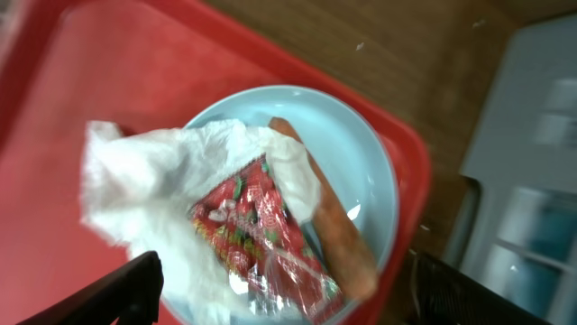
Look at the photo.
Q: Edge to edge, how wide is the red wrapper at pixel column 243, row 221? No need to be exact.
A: roughly 5 cm
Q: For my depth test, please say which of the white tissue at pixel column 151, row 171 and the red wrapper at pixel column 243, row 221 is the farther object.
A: Looks like the red wrapper.
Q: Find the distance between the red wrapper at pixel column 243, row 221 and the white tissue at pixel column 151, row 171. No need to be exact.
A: I get 6 cm.
